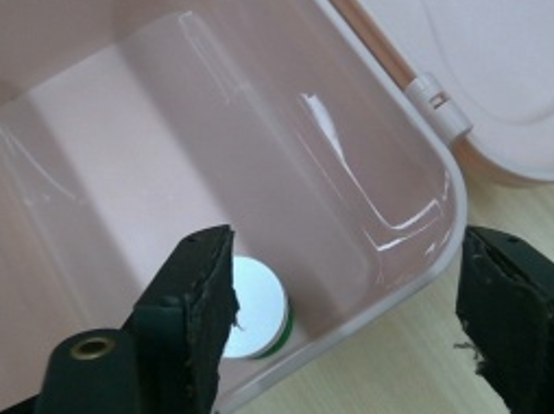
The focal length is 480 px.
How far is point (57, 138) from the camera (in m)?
0.267
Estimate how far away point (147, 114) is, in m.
0.270
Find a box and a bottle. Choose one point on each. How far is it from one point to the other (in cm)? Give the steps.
Box: at (64, 188), depth ≈ 26.0 cm
Bottle: at (260, 310), depth ≈ 18.6 cm
Offset across the image ≈ 12.7 cm
Depth offset = 26.0 − 18.6 = 7.4 cm
Distance = √(offset across the image² + depth offset²) = √(12.7² + 7.4²) = 14.7 cm
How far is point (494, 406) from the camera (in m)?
0.229
